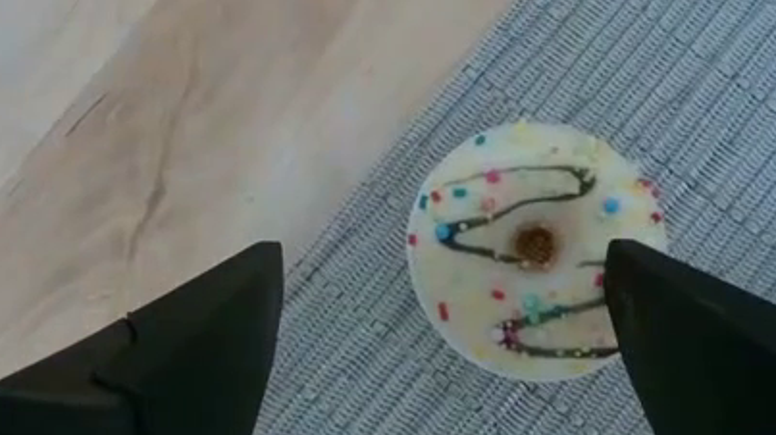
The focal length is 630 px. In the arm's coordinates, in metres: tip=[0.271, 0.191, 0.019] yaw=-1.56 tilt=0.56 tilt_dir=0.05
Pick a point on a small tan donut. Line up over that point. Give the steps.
Small tan donut: pixel (538, 249)
Spot straight below the gripper: (448, 274)
Gap right in the image ≈ 0.016 m
Gap up in the image ≈ 0.005 m
Image right, in the arm's axes = (cos(yaw), sin(yaw)) = (cos(-1.56), sin(-1.56)) = (0.011, -1.000)
Image up, in the arm's axes = (-sin(yaw), cos(yaw)) = (1.000, 0.011)
Move = gap right × image right + gap up × image up = 0.016 × (0.011, -1.000) + 0.005 × (1.000, 0.011) = (0.005, -0.016) m
New position = tip + move = (0.271, 0.191) + (0.005, -0.016) = (0.276, 0.175) m
Distance to move = √(0.005² + (-0.016)²) = 0.017 m
Lined up before moving (within 0.02 m)? 0.017 < 0.02, so yes
